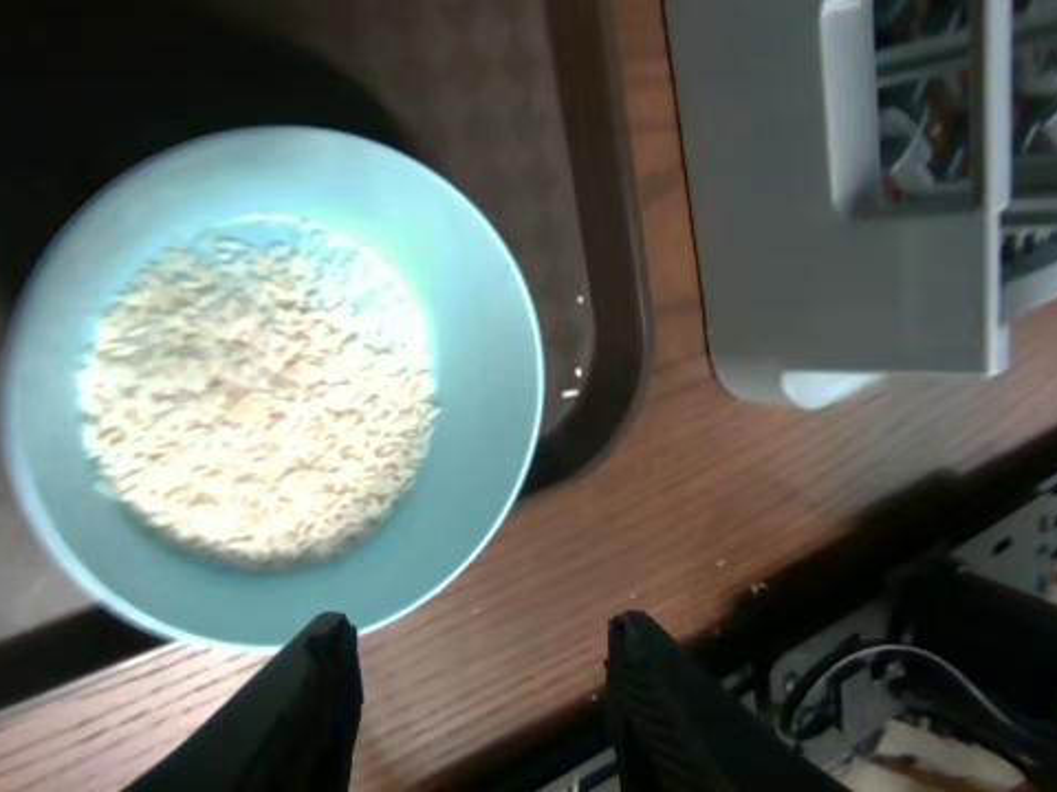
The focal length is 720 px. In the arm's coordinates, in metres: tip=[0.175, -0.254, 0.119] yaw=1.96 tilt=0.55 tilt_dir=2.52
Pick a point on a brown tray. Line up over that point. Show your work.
Brown tray: at (485, 75)
Spot straight below the gripper: (283, 459)
Gap right in the picture ≈ 0.068 m
Gap up in the picture ≈ 0.107 m
Picture right, in the arm's axes = (cos(yaw), sin(yaw)) = (cos(1.96), sin(1.96)) = (-0.379, 0.925)
Picture up, in the arm's axes = (-sin(yaw), cos(yaw)) = (-0.925, -0.379)
Move = gap right * picture right + gap up * picture up = 0.068 * (-0.379, 0.925) + 0.107 * (-0.925, -0.379) = (-0.125, 0.022) m
Goal = tip + move = (0.175, -0.254) + (-0.125, 0.022) = (0.050, -0.232) m
Length of the move = sqrt((-0.125)^2 + 0.022^2) = 0.127 m
Lined up before the move (within 0.02 m)? 0.127 >= 0.02, so no
